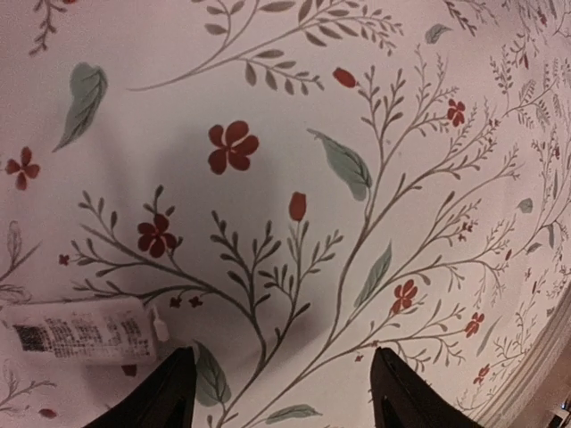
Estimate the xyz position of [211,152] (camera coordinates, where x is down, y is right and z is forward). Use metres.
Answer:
(-0.017, -0.022, 0.090)

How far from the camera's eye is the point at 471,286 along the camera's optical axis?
5.59 inches

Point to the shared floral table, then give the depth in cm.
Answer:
[178,80], 8.3 cm

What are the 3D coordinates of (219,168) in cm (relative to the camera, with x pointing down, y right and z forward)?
(-1.3, -1.9, 9.1)

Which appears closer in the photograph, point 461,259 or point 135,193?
point 135,193

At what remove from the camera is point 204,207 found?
91 millimetres

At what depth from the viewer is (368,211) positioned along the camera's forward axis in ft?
0.364

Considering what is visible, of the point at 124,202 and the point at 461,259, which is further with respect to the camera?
the point at 461,259

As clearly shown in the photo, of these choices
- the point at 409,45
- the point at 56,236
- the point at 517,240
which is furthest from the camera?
the point at 517,240

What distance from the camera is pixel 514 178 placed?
0.146 meters

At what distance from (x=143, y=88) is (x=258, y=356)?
0.326ft

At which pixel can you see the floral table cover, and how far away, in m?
(268, 134), 0.095 m

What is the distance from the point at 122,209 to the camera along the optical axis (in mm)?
83

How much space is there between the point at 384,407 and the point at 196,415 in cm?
7.2

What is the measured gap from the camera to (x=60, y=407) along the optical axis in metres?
0.080

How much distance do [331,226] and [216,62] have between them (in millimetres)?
67

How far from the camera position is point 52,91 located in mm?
70

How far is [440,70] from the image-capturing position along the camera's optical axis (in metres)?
0.116

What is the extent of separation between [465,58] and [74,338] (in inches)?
8.11
